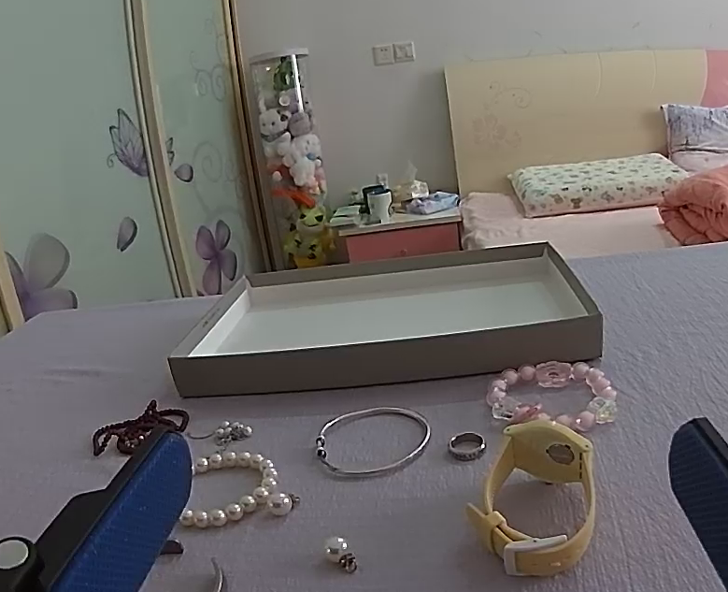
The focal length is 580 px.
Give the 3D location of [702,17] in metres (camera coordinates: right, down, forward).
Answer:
(1.501, -1.255, 2.052)

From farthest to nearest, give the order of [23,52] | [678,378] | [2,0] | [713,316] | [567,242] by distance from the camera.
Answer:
[567,242] → [23,52] → [2,0] → [713,316] → [678,378]

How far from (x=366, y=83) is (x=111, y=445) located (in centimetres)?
222.9

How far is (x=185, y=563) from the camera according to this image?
26.3 centimetres

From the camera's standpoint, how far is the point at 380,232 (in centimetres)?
219.5

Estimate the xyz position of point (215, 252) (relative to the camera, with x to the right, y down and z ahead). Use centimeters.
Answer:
(-54.4, -15.5, 205.5)

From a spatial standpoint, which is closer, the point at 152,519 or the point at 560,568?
the point at 152,519

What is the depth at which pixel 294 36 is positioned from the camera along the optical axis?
7.626 ft

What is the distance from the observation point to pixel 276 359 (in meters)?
0.415

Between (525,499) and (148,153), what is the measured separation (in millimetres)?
1652

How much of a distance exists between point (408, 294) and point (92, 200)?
43.12 inches

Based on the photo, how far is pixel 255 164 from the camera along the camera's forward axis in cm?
251.8

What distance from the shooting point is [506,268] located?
0.578 m

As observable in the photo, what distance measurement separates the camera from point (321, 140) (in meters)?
2.461

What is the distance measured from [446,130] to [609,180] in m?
0.765

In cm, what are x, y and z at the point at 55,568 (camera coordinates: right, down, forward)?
(-4.6, 4.0, 6.9)

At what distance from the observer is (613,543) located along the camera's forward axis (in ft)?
0.750

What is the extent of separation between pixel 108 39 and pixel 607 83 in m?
1.926

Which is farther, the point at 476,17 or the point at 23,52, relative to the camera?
the point at 476,17

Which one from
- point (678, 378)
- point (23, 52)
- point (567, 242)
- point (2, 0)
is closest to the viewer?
point (678, 378)

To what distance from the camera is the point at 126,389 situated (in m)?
0.470

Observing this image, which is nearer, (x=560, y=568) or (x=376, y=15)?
(x=560, y=568)

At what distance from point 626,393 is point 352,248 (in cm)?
191.8
